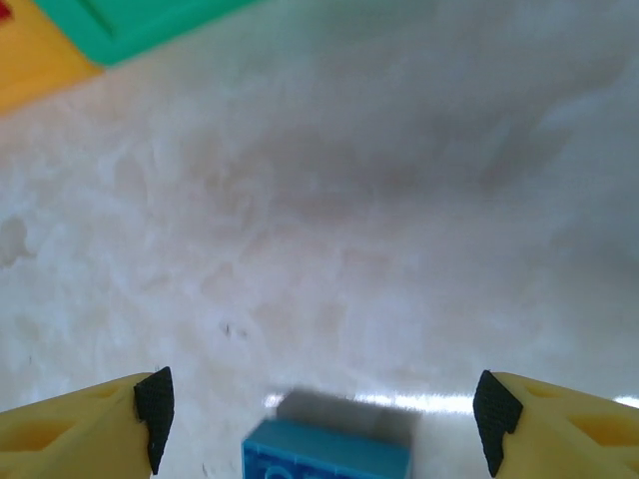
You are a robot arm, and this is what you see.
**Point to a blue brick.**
(324, 455)

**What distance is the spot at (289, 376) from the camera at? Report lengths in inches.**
6.7 in

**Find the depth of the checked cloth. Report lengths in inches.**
No checked cloth in view

